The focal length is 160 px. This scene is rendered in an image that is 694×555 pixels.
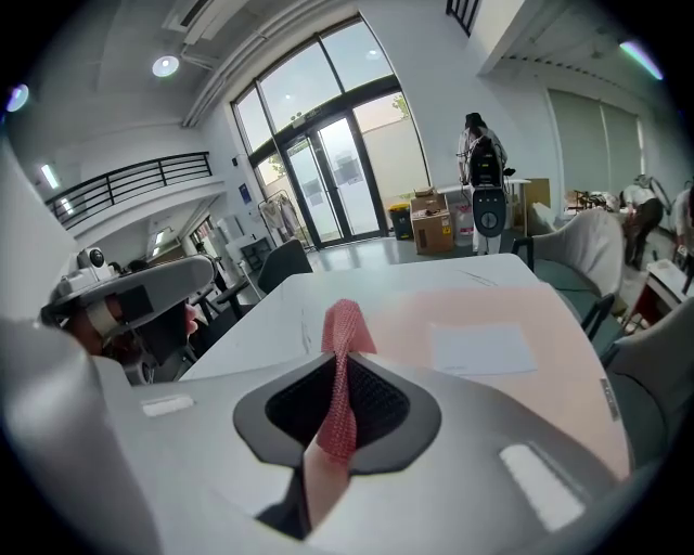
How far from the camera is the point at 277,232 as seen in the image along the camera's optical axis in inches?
149.53

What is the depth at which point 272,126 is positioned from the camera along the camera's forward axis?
2514 mm

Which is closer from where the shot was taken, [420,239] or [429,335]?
[429,335]

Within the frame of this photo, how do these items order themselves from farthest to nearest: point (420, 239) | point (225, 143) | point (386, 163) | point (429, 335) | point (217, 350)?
point (225, 143)
point (386, 163)
point (420, 239)
point (217, 350)
point (429, 335)

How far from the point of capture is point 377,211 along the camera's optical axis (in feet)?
9.238

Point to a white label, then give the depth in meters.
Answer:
(483,350), 0.152 meters

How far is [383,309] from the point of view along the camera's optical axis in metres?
0.287

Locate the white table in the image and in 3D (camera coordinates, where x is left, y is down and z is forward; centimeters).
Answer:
(272, 315), at (17.9, 10.9, 38.7)

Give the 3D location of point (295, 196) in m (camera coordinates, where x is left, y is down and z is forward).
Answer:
(1.009, -1.577, 3.178)

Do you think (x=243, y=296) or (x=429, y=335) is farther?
(x=243, y=296)

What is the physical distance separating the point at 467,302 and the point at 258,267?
4568 millimetres

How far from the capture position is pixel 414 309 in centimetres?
25.8

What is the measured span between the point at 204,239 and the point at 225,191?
207.1cm

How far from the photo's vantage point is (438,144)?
5.758 ft

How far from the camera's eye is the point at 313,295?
1.366ft

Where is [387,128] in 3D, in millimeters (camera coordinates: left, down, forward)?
(-686, -2270, 2056)

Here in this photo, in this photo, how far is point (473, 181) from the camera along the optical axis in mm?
1113

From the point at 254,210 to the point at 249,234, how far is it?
72.8 centimetres

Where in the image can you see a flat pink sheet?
(564,326)

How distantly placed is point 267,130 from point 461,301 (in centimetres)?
422.9
